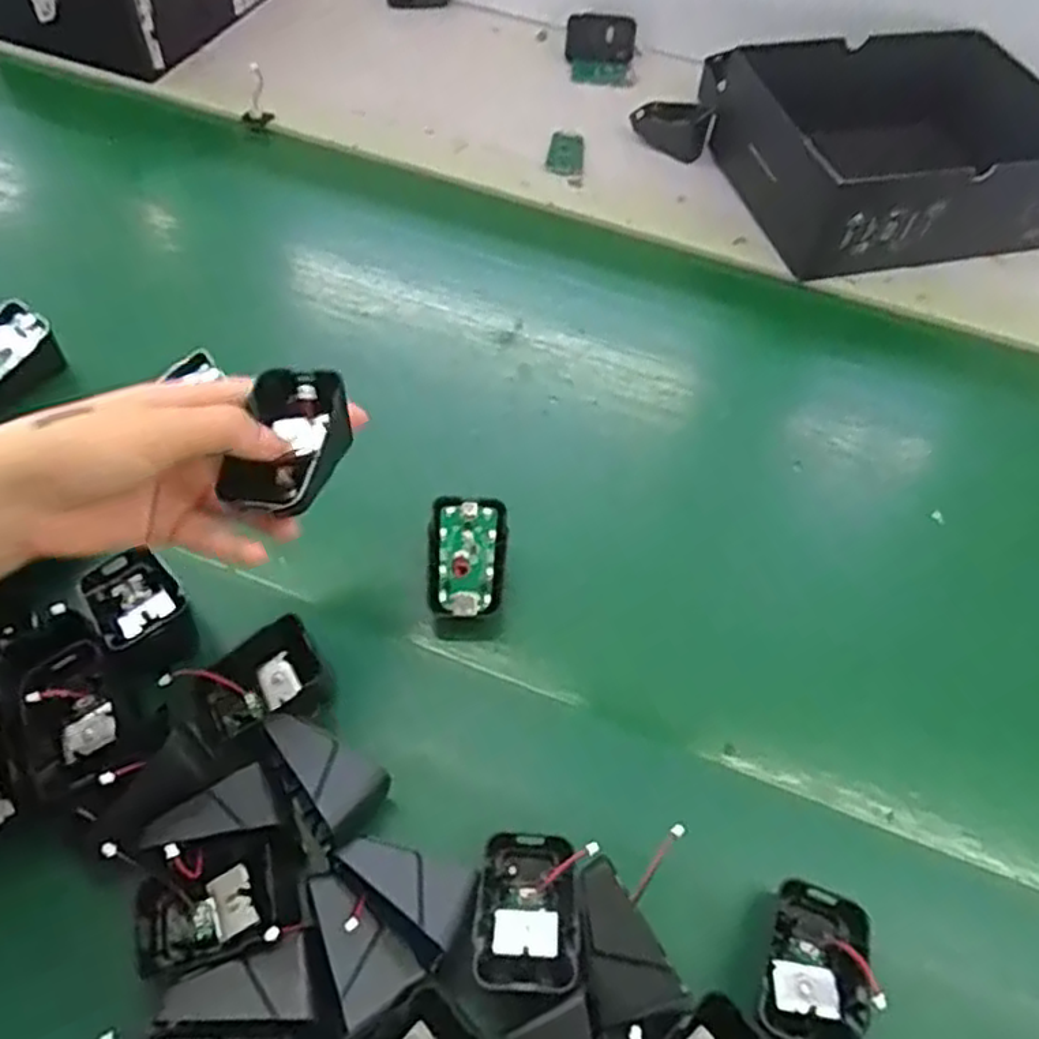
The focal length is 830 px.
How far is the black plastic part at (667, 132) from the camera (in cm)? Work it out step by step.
Edges: (629, 116), (714, 116)
Actual size ≈ 7.7 cm
Size in pixels = 714 - 629 = 85 px
Depth = focal length * actual size / size in pixels = 830 * 7.7 / 85 = 75.2 cm
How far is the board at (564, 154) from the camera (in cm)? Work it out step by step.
Edges: (563, 132), (563, 176)
Actual size ≈ 3.9 cm
Size in pixels = 176 - 132 = 44 px
Depth = focal length * actual size / size in pixels = 830 * 3.9 / 44 = 73.6 cm
